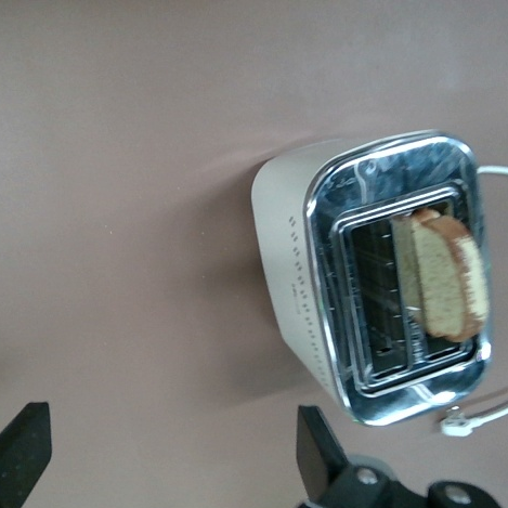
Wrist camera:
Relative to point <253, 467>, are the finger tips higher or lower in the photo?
higher
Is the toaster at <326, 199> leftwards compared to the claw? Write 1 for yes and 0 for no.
0
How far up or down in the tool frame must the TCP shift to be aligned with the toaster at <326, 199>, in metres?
up 0.088 metres
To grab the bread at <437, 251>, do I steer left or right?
right
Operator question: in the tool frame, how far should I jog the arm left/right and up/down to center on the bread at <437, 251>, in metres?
right 0.186 metres / up 0.050 metres
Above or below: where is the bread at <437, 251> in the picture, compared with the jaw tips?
above
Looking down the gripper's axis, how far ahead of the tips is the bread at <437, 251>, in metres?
around 0.153 metres
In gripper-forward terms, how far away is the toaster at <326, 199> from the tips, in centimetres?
around 16.3 centimetres
